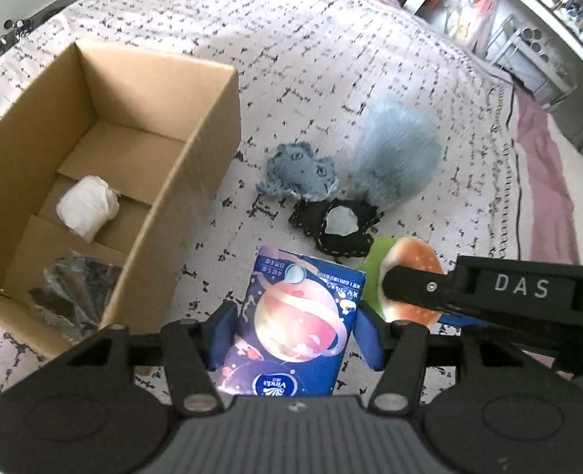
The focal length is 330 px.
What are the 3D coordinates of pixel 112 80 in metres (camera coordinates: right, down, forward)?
(-0.146, -0.126, 0.213)

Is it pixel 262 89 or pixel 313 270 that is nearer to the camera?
pixel 313 270

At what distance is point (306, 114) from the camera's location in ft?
1.029

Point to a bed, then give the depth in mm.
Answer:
[342, 51], 390 mm

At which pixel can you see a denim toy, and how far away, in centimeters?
(299, 171), 26.0 centimeters

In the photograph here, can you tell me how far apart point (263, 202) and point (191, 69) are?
11.9 cm

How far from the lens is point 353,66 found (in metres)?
0.372

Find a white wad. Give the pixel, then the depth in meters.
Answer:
(90, 207), 0.200 meters

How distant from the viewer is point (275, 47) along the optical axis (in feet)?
1.180

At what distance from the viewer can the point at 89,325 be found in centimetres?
14.7

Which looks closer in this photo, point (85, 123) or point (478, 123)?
point (85, 123)

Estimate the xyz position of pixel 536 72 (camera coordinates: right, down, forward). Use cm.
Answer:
(87.7, -58.1, 80.0)

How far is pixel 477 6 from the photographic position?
66.3cm

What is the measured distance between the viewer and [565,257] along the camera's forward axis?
0.328 metres

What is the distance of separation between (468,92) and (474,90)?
30mm

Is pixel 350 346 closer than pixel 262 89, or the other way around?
pixel 350 346

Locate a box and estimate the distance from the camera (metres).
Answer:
(212, 148), 0.191 metres

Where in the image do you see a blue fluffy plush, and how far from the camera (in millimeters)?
(396,152), 238 millimeters

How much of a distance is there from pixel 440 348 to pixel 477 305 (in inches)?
0.71

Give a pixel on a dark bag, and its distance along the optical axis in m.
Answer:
(67, 291), 0.152 m

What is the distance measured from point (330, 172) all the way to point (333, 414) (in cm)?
23.0

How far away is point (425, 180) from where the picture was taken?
24.4cm

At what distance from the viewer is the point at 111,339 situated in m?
0.081
